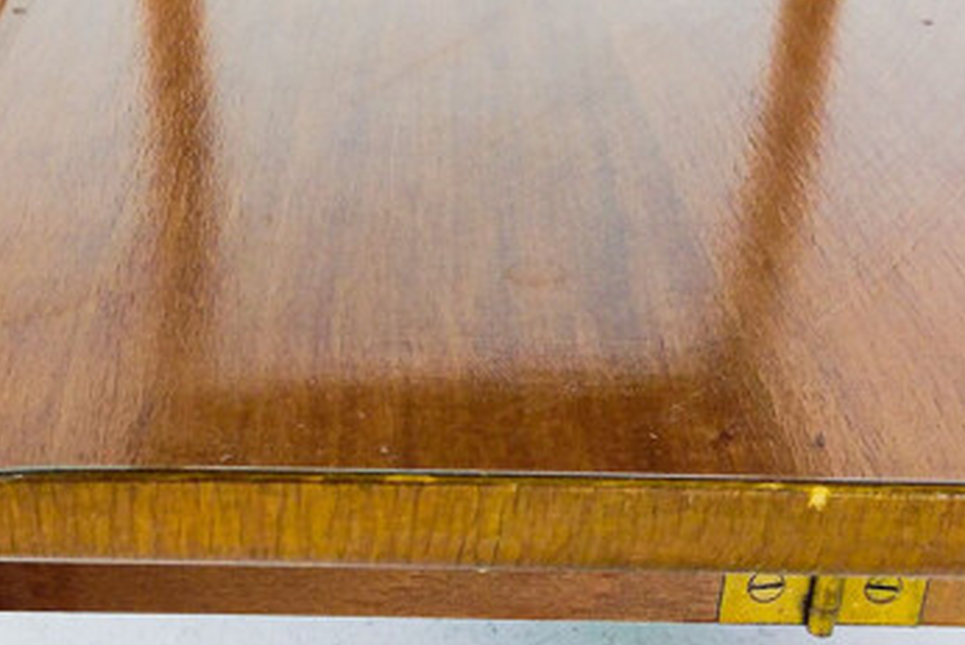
1. Give an estimate of the overall length of the brass hinge plate. (in mm) Number only.
41
2. How far does the camera sit from the brass hinge plate? (in mm) Number only.
607
